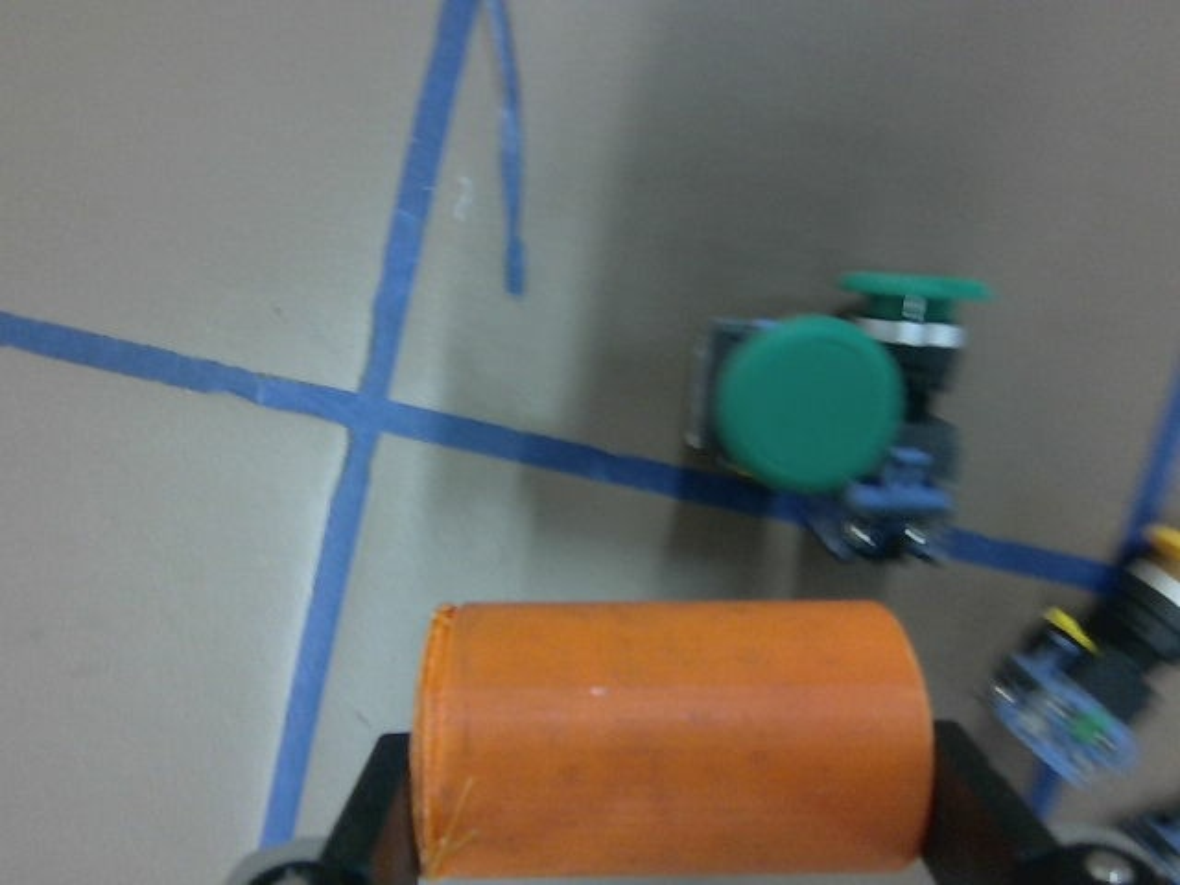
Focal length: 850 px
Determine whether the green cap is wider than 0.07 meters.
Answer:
Nope.
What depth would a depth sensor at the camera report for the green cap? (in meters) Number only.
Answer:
0.181
